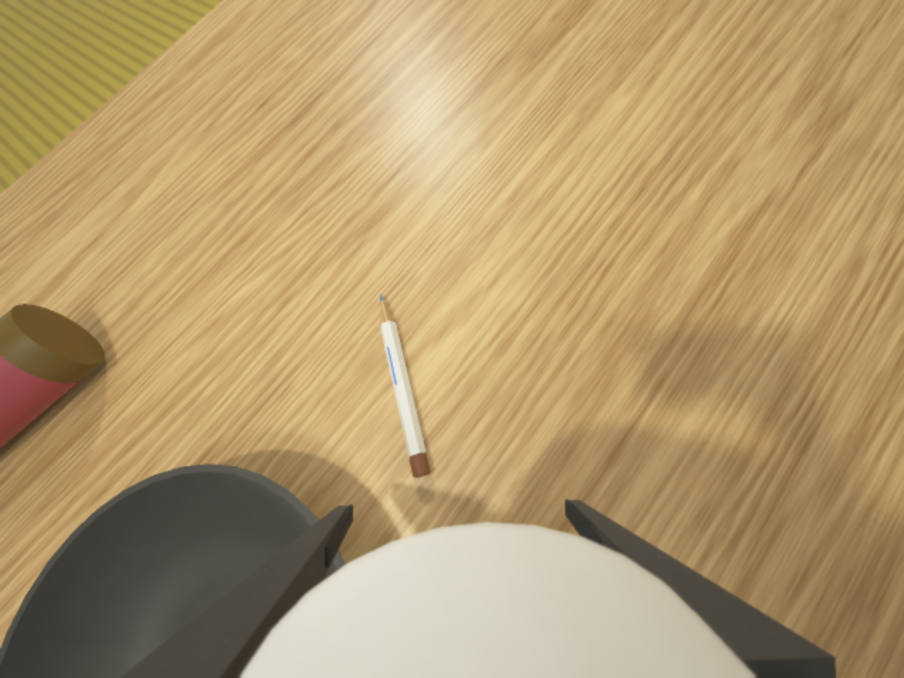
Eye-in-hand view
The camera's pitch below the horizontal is 67 degrees.
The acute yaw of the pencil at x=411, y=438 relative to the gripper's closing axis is 76 degrees.
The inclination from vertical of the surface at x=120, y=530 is 31 degrees.
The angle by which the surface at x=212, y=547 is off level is 30 degrees.
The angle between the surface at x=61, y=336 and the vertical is 0 degrees.
